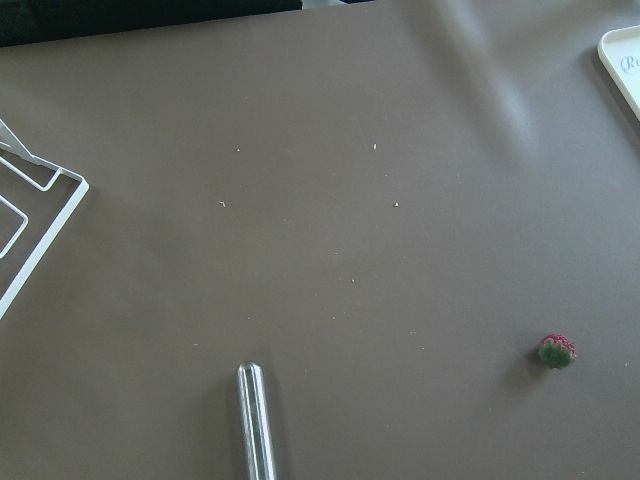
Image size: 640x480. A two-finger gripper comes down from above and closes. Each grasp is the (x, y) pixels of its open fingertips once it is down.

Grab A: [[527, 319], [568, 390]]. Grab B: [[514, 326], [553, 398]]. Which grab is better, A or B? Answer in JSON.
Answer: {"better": "A", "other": "slips"}

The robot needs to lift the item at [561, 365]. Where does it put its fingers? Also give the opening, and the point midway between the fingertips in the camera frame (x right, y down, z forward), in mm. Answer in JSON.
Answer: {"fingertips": [[539, 326], [559, 381]], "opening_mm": 53, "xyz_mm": [217, 105, 442]}

